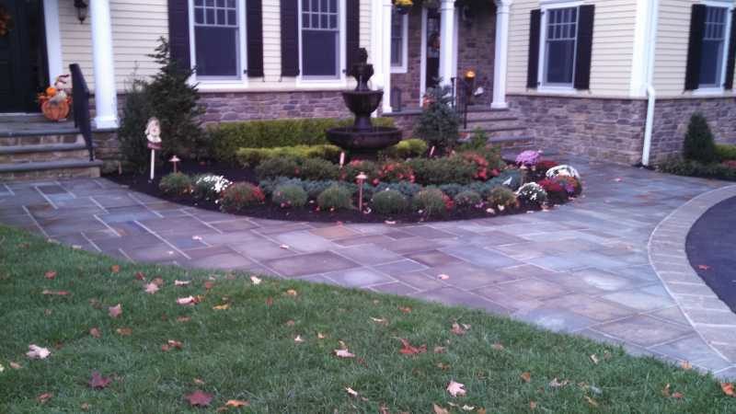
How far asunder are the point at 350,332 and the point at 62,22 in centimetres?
830

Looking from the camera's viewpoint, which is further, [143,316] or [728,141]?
[728,141]

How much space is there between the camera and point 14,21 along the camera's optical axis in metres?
9.91

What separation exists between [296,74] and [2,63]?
4.62 m

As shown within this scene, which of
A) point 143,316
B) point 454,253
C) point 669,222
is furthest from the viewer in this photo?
point 669,222

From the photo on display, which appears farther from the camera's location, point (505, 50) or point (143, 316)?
point (505, 50)

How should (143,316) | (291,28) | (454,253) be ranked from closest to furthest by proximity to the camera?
(143,316)
(454,253)
(291,28)

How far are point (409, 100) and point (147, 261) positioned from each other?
1014 cm

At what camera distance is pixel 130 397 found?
293cm

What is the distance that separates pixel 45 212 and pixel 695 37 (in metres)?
11.3

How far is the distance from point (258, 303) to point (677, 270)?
350 cm

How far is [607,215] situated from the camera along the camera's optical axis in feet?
25.3

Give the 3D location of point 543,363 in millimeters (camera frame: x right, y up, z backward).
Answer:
(896, -802, -3357)

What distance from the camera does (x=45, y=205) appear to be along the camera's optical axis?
7.28 metres

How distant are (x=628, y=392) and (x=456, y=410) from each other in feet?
2.81

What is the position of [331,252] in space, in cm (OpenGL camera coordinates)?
(-32, -40, -574)

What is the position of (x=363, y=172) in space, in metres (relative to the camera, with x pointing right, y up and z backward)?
(-0.05, 0.44, -8.35)

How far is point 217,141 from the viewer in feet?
34.2

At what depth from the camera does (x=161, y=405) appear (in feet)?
9.37

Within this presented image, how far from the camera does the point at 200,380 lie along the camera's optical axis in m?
3.10

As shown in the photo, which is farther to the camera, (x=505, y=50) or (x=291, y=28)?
(x=505, y=50)

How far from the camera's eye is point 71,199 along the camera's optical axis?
25.2 feet

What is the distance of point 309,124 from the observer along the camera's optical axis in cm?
1145
